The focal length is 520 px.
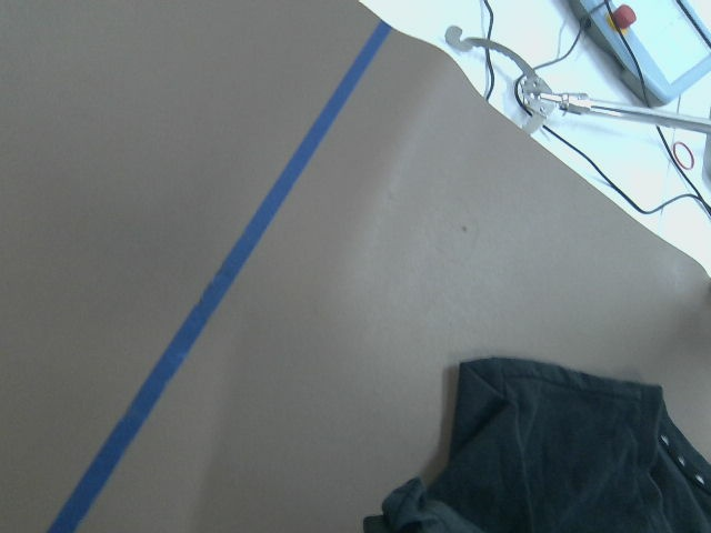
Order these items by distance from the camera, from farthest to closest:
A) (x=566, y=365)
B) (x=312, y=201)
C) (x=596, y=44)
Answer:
(x=596, y=44)
(x=566, y=365)
(x=312, y=201)

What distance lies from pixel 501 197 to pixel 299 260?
172 mm

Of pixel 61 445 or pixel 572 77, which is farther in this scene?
pixel 572 77

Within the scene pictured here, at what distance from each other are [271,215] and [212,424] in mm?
120

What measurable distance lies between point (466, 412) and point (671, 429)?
187 mm

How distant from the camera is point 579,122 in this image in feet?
2.071

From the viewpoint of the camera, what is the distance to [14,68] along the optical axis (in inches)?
10.61

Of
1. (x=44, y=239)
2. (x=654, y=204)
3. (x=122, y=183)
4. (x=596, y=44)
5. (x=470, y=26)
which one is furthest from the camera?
(x=596, y=44)

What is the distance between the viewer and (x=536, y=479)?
1.059 feet

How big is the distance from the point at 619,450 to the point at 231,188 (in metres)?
0.311

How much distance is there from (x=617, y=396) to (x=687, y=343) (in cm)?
10.9

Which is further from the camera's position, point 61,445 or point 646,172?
point 646,172

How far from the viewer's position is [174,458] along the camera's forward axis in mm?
245

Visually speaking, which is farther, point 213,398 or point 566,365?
point 566,365

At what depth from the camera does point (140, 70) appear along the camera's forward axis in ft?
0.978

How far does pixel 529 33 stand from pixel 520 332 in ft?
1.492

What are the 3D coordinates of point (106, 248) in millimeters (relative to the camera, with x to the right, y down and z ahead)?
(-126, -11, 261)

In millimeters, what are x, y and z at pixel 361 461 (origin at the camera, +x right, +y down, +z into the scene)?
(3, 105, 282)

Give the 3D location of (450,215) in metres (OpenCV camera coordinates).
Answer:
(0.066, -0.037, 0.361)

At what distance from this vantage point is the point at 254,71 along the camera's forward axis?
33.0cm

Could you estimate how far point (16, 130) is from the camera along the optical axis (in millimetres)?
260

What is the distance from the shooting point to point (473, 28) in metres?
0.601

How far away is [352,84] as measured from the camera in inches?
14.14
